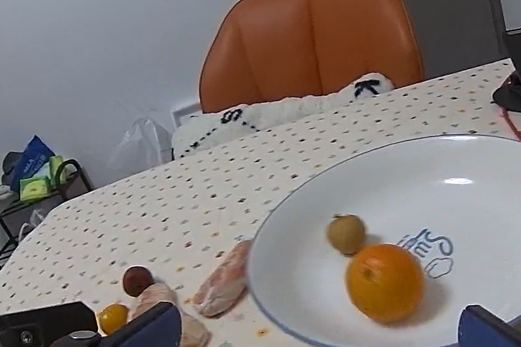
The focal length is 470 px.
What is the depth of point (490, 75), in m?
0.541
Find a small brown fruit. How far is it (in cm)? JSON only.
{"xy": [346, 234], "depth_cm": 30.9}
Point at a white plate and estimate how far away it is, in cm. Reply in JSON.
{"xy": [504, 172], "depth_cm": 30.9}
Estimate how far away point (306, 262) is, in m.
0.313
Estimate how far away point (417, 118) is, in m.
0.488
